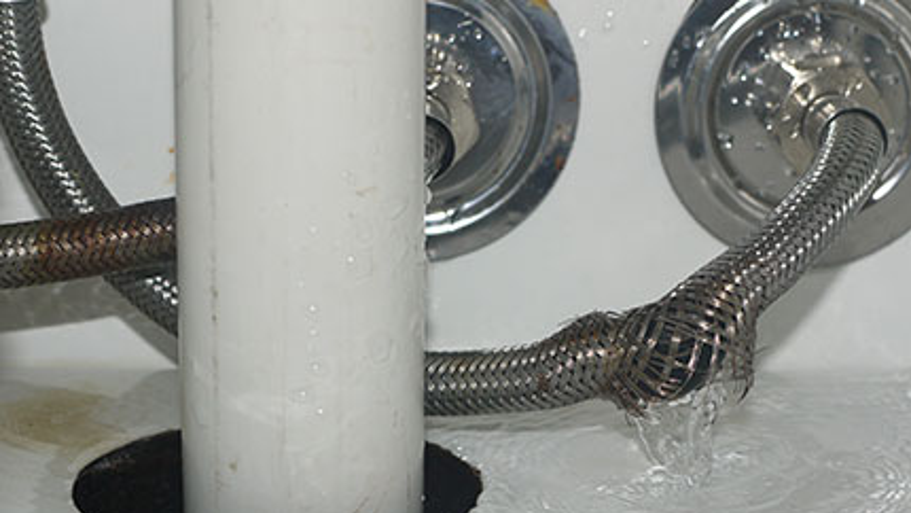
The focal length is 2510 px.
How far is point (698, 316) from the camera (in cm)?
51.4
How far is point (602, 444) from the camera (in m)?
0.555
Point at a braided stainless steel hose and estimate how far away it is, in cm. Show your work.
Location: (681, 316)
Edges: (431, 414), (876, 185)
Apparent size = √((876 − 431)² + (414 − 185)²) = 500 px
Physical size ≈ 10.5 cm
Depth = focal length × physical size / apparent size = 2510 × 10.5 / 500 = 52.7 cm
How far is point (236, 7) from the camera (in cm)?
46.0
